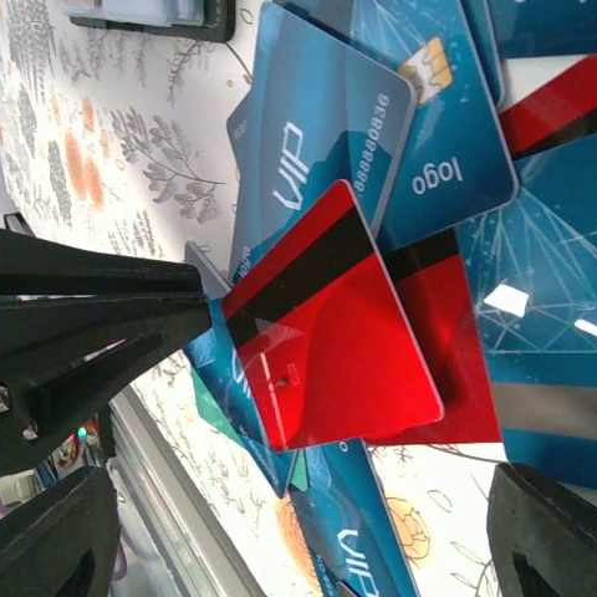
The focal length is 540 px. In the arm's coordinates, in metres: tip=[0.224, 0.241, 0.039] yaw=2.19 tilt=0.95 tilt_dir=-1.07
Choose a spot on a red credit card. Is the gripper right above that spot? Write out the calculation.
Red credit card: pixel (341, 386)
Spot straight below the gripper: (438, 431)
Gap right in the picture ≈ -0.029 m
Gap up in the picture ≈ 0.000 m
Picture right, in the arm's axes = (cos(yaw), sin(yaw)) = (cos(2.19), sin(2.19)) = (-0.580, 0.814)
Picture up, in the arm's axes = (-sin(yaw), cos(yaw)) = (-0.814, -0.580)
Move = gap right · picture right + gap up · picture up = -0.029 · (-0.580, 0.814) + 0.000 · (-0.814, -0.580) = (0.017, -0.024) m
Target = tip + move = (0.224, 0.241) + (0.017, -0.024) = (0.241, 0.217) m
Length of the move = √(0.017² + (-0.024)²) = 0.029 m
Lined up (within 0.02 m)? 0.029 ≥ 0.02, so no
